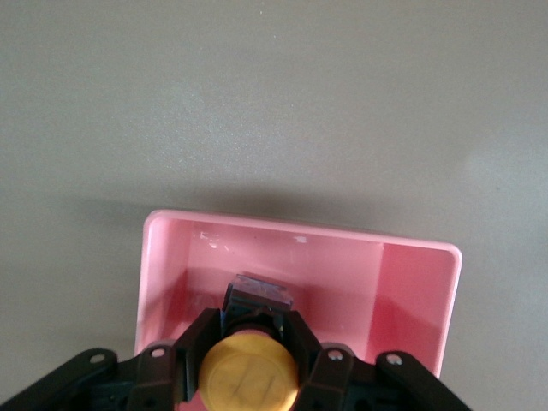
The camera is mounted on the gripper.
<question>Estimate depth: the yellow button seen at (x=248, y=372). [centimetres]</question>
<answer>12.7 centimetres</answer>
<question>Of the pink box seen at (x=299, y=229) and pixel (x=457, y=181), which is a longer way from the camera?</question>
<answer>pixel (x=457, y=181)</answer>
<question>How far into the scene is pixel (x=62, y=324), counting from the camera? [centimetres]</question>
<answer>21.3 centimetres</answer>
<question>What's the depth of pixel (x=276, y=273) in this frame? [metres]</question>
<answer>0.218 metres</answer>
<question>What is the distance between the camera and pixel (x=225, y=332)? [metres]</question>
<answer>0.150 metres</answer>
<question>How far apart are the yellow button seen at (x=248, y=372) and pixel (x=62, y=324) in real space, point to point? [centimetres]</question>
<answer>15.5 centimetres</answer>
